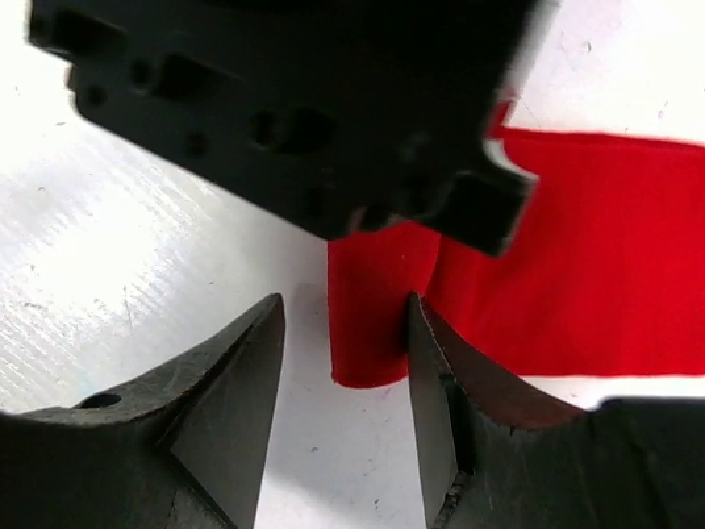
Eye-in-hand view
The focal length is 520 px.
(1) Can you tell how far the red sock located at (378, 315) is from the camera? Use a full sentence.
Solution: In camera coordinates, the red sock located at (378, 315) has a depth of 15.8 cm.
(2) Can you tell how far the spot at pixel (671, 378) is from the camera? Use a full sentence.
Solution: In camera coordinates, the spot at pixel (671, 378) has a depth of 19.0 cm.
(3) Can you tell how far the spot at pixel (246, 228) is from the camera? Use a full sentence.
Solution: In camera coordinates, the spot at pixel (246, 228) has a depth of 16.2 cm.
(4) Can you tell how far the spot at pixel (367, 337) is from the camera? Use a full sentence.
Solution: In camera coordinates, the spot at pixel (367, 337) has a depth of 15.9 cm.
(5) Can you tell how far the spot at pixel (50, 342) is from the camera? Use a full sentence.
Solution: In camera coordinates, the spot at pixel (50, 342) has a depth of 15.7 cm.
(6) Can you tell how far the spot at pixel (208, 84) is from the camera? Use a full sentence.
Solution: In camera coordinates, the spot at pixel (208, 84) has a depth of 6.9 cm.
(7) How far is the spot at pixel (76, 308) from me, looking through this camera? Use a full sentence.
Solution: From the lens, the spot at pixel (76, 308) is about 15.7 cm away.
